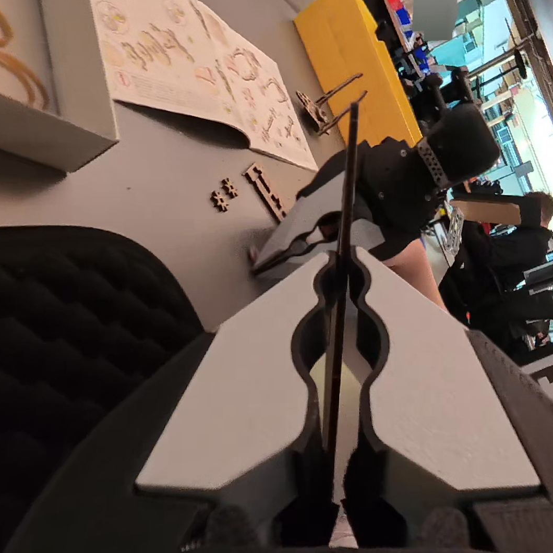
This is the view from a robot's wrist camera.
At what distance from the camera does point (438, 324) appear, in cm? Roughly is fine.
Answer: 9
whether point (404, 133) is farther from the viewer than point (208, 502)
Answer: yes
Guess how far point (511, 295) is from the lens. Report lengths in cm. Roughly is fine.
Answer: 211
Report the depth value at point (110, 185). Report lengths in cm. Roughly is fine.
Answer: 23
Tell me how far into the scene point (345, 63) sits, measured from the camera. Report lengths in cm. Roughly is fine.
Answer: 65
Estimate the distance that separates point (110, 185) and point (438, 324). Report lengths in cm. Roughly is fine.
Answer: 19
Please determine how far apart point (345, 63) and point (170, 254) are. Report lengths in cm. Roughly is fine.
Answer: 54
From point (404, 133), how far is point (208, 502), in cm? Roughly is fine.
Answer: 65
